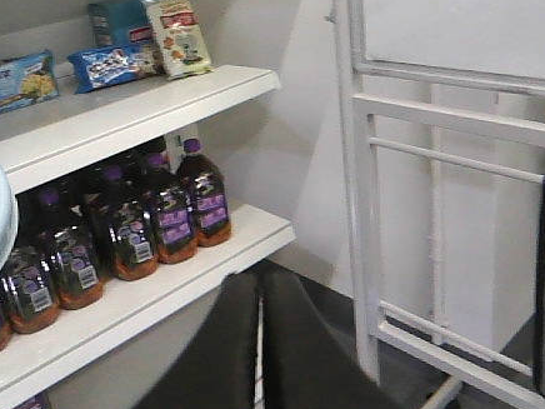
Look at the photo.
Question: Does the camera see the point at (280, 133) at a greater distance than the point at (3, 115)? (Y/N)
Answer: Y

Question: What's the length of the vector from the point at (164, 68) to the point at (3, 115)?
Answer: 0.308 metres

Question: How far away does the point at (409, 227) sit from the point where this was shot?
Answer: 1.216 metres

Question: How far away from the viewer does the point at (359, 337) sit?
Answer: 1.069 metres

